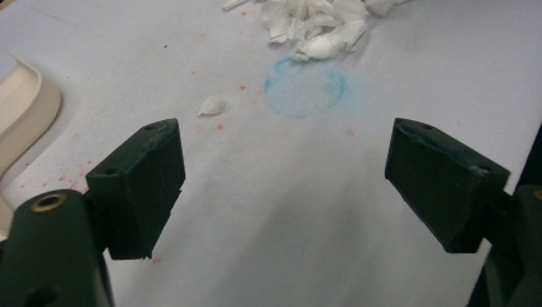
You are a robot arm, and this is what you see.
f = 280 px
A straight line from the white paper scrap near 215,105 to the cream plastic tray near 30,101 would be 125 mm long.
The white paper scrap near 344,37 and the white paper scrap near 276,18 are 50 mm apart.
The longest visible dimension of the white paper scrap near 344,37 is 45 mm.
